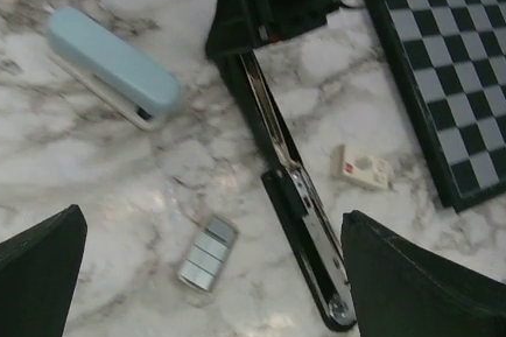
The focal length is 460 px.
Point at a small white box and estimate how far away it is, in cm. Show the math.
Pixel: (358, 168)
Opposite edges: (332, 157), (389, 179)
Size in pixels = sqrt((389 - 332)^2 + (179 - 157)^2) = 61 px
Physical size ≈ 5.9 cm
Distance from the camera = focal length * physical size / size in pixels = 460 * 5.9 / 61 = 44.5 cm
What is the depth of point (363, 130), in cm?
46.6
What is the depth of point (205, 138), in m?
0.384
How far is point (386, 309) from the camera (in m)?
0.108
